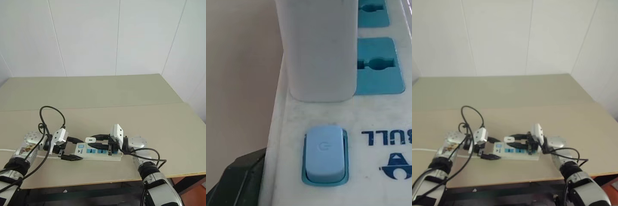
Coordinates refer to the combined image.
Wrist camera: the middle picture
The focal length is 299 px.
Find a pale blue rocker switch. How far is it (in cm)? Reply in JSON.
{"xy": [324, 153], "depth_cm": 8.5}
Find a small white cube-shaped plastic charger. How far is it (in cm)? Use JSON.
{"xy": [314, 29], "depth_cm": 8.5}
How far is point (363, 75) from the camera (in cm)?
11.1
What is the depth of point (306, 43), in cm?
8.9
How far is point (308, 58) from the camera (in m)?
0.092
